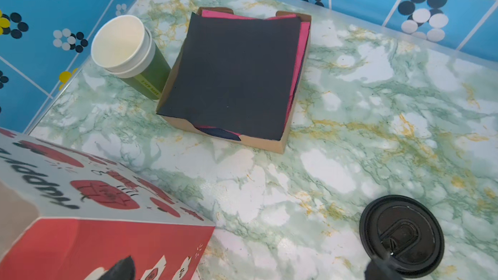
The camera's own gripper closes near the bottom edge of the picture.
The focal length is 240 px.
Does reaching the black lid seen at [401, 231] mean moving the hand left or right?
I'm going with right.

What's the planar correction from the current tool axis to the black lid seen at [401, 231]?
It's 189 millimeters to the right and 135 millimeters down.

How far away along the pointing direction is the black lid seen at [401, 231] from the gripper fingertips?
Approx. 149 millimeters.

